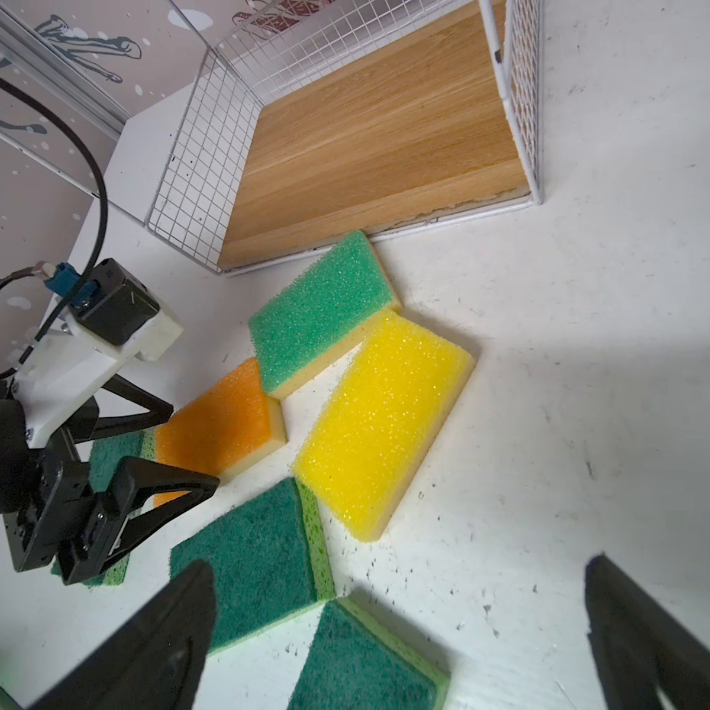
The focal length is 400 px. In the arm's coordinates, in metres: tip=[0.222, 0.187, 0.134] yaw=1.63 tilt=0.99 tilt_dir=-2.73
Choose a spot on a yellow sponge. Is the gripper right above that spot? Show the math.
Yellow sponge: pixel (367, 445)
Going straight down, the gripper lands at: (513, 560)
Gap right in the picture: about -0.074 m
Gap up in the picture: about 0.056 m
Picture right, in the arm's axes = (cos(yaw), sin(yaw)) = (cos(1.63), sin(1.63)) = (-0.059, 0.998)
Picture up, in the arm's axes = (-sin(yaw), cos(yaw)) = (-0.998, -0.059)
Move = gap right * picture right + gap up * picture up = -0.074 * (-0.059, 0.998) + 0.056 * (-0.998, -0.059) = (-0.052, -0.077) m
Target = tip + move = (0.222, 0.187) + (-0.052, -0.077) = (0.170, 0.110) m
Length of the move = sqrt((-0.052)^2 + (-0.077)^2) = 0.093 m
Lined up (within 0.02 m)? 0.093 >= 0.02, so no
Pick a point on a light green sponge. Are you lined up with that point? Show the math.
Light green sponge: pixel (312, 323)
Going straight down, the gripper lands at: (513, 560)
Gap right in the picture: about -0.125 m
Gap up in the picture: about 0.145 m
Picture right, in the arm's axes = (cos(yaw), sin(yaw)) = (cos(1.63), sin(1.63)) = (-0.059, 0.998)
Picture up, in the arm's axes = (-sin(yaw), cos(yaw)) = (-0.998, -0.059)
Move = gap right * picture right + gap up * picture up = -0.125 * (-0.059, 0.998) + 0.145 * (-0.998, -0.059) = (-0.137, -0.133) m
Target = tip + move = (0.222, 0.187) + (-0.137, -0.133) = (0.085, 0.054) m
Length of the move = sqrt((-0.137)^2 + (-0.133)^2) = 0.191 m
Lined up (within 0.02 m)? 0.191 >= 0.02, so no
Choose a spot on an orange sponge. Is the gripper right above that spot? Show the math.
Orange sponge: pixel (220, 435)
Going straight down, the gripper lands at: (513, 560)
Gap right in the picture: about -0.202 m
Gap up in the picture: about 0.076 m
Picture right, in the arm's axes = (cos(yaw), sin(yaw)) = (cos(1.63), sin(1.63)) = (-0.059, 0.998)
Picture up, in the arm's axes = (-sin(yaw), cos(yaw)) = (-0.998, -0.059)
Move = gap right * picture right + gap up * picture up = -0.202 * (-0.059, 0.998) + 0.076 * (-0.998, -0.059) = (-0.064, -0.206) m
Target = tip + move = (0.222, 0.187) + (-0.064, -0.206) = (0.158, -0.019) m
Length of the move = sqrt((-0.064)^2 + (-0.206)^2) = 0.216 m
Lined up (within 0.02 m)? 0.216 >= 0.02, so no
